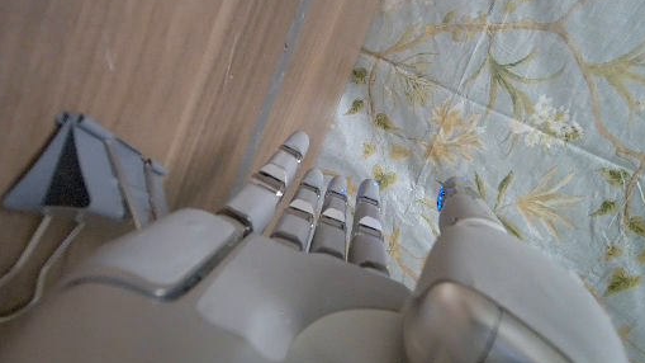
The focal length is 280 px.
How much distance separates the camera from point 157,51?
129mm

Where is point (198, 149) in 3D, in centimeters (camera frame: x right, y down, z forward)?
(-7.4, -1.8, 18.0)

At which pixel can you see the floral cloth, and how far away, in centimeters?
(573,93), 39.0 centimeters

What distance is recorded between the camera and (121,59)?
0.116 metres

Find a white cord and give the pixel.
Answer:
[39,254]

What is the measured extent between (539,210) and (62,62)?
55.5cm

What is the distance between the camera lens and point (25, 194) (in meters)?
0.101

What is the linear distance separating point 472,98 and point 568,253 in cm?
29.0

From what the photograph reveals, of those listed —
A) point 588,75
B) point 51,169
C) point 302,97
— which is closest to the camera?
point 51,169

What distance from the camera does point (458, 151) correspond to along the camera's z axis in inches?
17.64

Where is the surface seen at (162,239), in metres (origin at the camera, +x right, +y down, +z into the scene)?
(-0.036, 0.012, 0.068)

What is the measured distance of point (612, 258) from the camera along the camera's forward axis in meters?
0.413

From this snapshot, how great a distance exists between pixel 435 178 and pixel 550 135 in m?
0.182

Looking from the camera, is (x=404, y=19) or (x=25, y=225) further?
(x=404, y=19)

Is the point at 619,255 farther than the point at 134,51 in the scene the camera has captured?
Yes

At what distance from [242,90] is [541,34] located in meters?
0.450

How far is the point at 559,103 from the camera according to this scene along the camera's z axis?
398 mm

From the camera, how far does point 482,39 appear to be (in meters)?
0.418

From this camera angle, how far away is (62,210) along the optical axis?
10.5 centimetres
